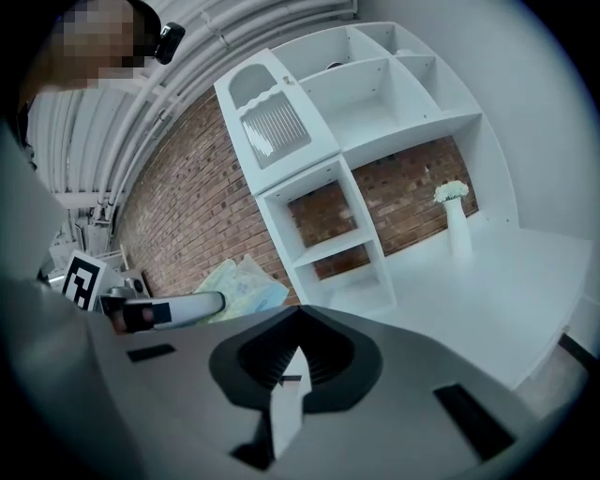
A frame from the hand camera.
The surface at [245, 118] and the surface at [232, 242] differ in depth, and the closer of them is the surface at [245, 118].
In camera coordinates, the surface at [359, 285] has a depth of 58.3 cm.
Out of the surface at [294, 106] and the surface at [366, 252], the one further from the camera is the surface at [366, 252].
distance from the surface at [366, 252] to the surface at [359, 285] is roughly 18.7 cm
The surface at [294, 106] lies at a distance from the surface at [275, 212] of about 35.7 cm.
